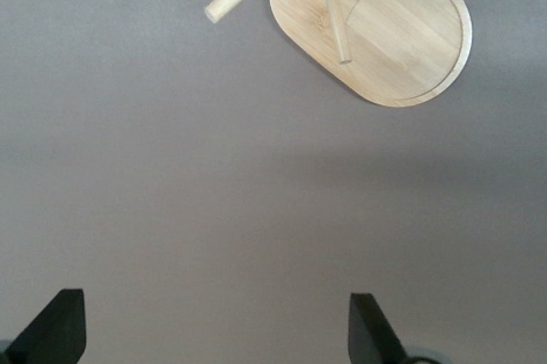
Please tell me how far I should go up or down in the gripper's own frame to center on the light-wood mug tree @ column 383, row 21. Report lengths in millimetres. Use signs: + is up.
+164
Going 100 millimeters along the direction the fingers point: short of the light-wood mug tree @ column 383, row 21 still?
Yes.
On which side, left or right, of the fingers is the light-wood mug tree @ column 383, row 21?
right
